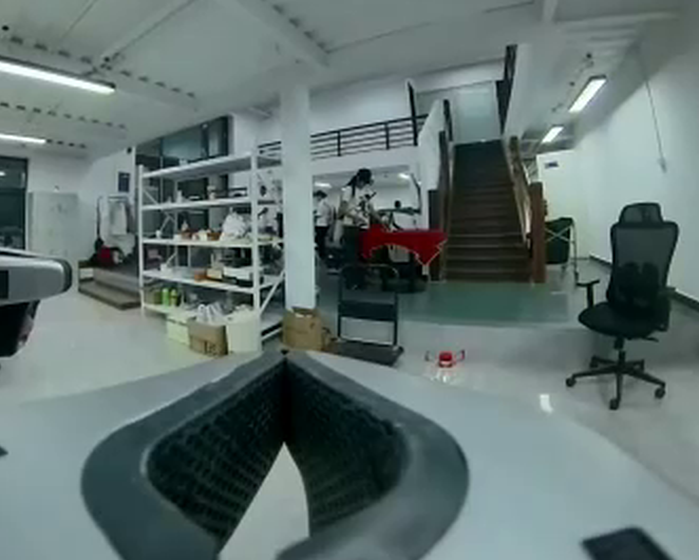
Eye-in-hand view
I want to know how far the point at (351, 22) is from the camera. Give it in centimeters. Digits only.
208.7
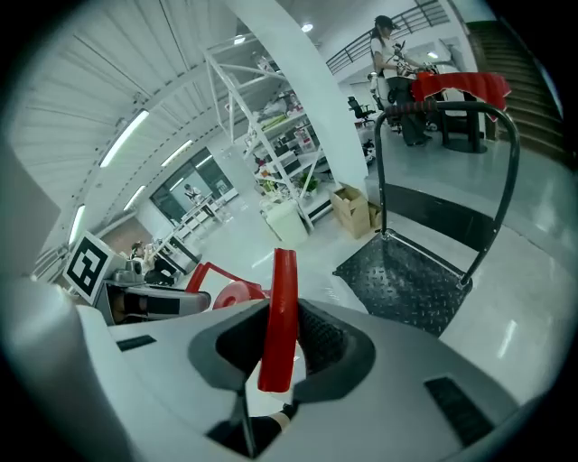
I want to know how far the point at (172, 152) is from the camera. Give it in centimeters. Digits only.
327.5
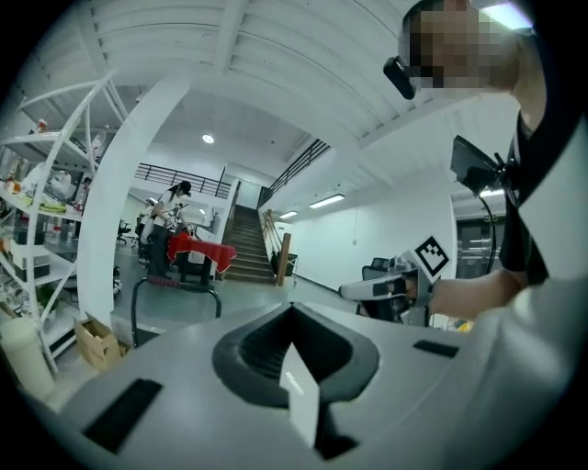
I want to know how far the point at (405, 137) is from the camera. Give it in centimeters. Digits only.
134.2
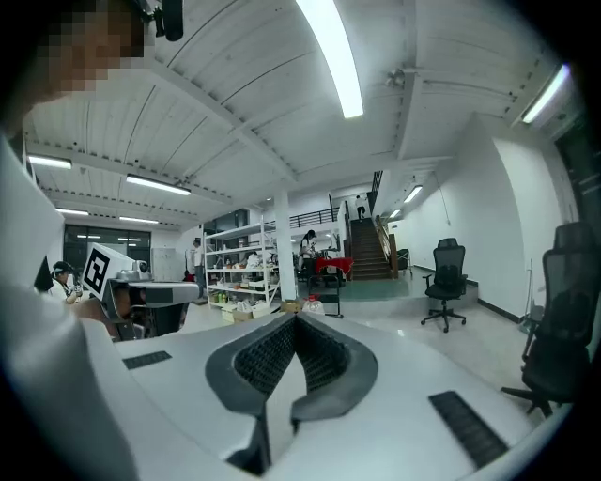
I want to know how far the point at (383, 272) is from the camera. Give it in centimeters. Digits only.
388.4
